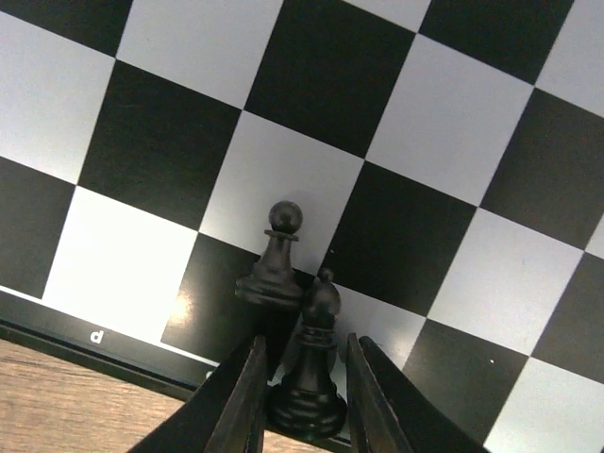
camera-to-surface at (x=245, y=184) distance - 9.0 cm.
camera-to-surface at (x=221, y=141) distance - 8.9 cm.
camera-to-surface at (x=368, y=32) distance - 8.5 cm.
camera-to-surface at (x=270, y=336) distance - 9.7 cm.
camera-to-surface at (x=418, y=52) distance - 8.6 cm.
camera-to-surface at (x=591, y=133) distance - 9.1 cm.
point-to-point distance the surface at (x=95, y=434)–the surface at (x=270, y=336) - 7.3 cm.
